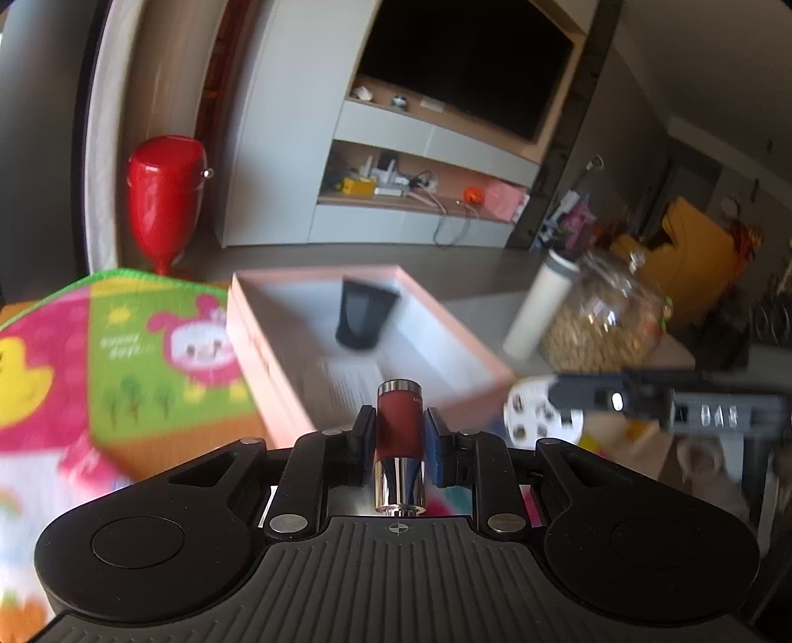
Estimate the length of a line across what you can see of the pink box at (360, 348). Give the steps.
Physical size ≈ 22.3 cm
Edge pixels: (239, 361), (475, 337)
Apparent size = √((475 − 239)² + (361 − 337)²) = 237 px
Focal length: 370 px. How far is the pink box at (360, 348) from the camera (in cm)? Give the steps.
Depth = focal length × physical size / apparent size = 370 × 22.3 / 237 = 34.8 cm
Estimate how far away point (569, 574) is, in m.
0.045
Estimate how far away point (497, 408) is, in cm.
33.7
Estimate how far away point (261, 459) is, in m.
0.085
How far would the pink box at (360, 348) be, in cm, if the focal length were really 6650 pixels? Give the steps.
Depth = focal length × physical size / apparent size = 6650 × 22.3 / 237 = 625.7 cm
